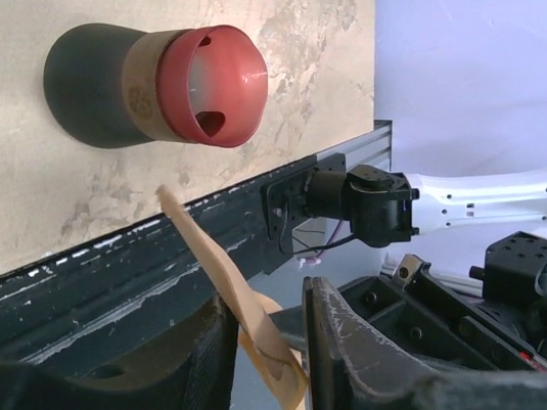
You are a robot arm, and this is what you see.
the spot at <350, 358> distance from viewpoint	8.2 cm
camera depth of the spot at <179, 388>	6.4 cm
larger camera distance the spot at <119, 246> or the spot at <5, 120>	The spot at <119, 246>
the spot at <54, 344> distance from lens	33.3 cm
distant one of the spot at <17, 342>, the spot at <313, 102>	The spot at <313, 102>
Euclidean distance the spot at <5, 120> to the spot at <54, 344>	16.3 cm
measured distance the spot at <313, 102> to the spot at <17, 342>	43.2 cm
